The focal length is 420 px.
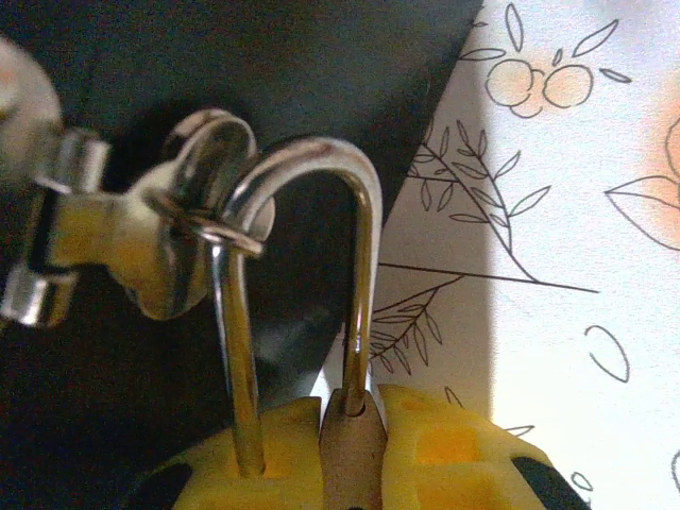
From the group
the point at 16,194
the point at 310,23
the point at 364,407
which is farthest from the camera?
the point at 364,407

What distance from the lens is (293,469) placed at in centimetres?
6.1

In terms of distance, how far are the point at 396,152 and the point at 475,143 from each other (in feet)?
0.053

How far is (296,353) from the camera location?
9.4cm

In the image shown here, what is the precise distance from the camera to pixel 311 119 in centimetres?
7.2

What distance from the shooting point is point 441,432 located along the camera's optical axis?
0.072 metres

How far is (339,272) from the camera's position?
0.091m

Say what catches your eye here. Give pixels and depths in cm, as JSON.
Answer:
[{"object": "padlock", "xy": [351, 459], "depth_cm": 7.8}]

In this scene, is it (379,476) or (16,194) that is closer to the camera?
(16,194)

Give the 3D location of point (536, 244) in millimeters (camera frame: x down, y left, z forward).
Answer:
(-2, -37, 80)

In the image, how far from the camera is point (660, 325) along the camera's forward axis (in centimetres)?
7.1

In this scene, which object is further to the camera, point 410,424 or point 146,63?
point 410,424

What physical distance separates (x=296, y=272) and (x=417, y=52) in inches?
1.94

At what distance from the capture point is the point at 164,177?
5.3 cm

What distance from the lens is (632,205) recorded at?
0.238 ft

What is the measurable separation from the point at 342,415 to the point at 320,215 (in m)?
0.041

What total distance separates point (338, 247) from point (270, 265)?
0.052 ft

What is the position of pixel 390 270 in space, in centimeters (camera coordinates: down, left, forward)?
(0.4, -1.1, 9.4)
